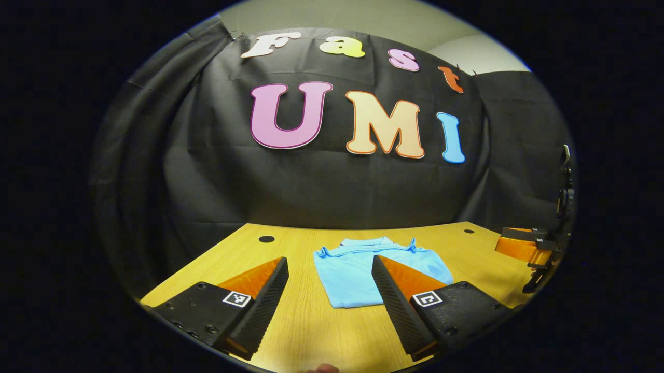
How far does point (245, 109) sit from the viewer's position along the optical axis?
0.537 meters

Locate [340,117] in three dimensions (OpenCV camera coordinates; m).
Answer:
(0.031, -0.312, 0.568)

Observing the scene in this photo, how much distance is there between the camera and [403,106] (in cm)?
57.8

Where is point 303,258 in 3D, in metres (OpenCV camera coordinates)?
(-0.078, 0.205, 0.406)

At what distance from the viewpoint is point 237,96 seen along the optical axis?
1.726ft

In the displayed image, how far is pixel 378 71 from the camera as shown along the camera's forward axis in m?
0.565

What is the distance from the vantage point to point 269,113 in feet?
1.792

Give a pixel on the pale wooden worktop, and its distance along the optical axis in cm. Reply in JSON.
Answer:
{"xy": [218, 259], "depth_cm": 32.2}

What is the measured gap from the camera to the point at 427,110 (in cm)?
58.4

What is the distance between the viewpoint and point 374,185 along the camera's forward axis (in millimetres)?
606

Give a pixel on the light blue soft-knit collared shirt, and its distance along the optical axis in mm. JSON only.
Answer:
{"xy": [353, 272], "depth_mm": 345}

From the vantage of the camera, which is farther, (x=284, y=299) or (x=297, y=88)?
(x=297, y=88)

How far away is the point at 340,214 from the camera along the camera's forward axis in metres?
0.617

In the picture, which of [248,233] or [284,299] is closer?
[284,299]

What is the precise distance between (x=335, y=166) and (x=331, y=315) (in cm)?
51.2

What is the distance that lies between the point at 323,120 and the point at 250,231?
1.767 ft

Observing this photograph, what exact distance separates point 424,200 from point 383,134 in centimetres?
35.3

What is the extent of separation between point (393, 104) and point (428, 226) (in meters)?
0.620
